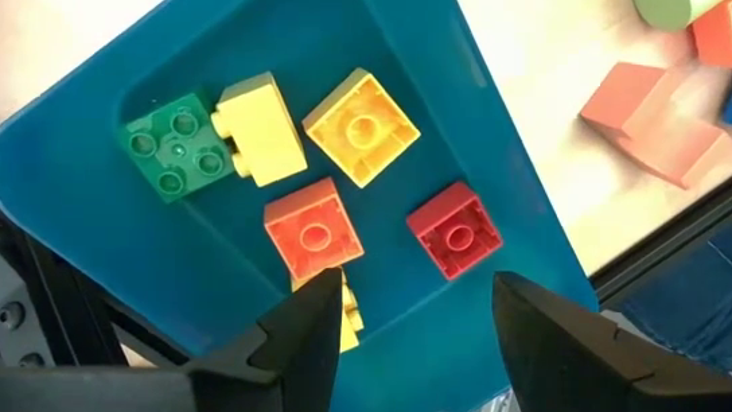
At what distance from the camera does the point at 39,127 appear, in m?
0.109 meters
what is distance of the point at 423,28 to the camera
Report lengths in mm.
147 millimeters
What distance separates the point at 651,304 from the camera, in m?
0.543 meters
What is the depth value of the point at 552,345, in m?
0.075 meters
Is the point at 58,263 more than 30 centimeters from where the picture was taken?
No
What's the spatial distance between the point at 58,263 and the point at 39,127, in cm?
6.7 centimeters
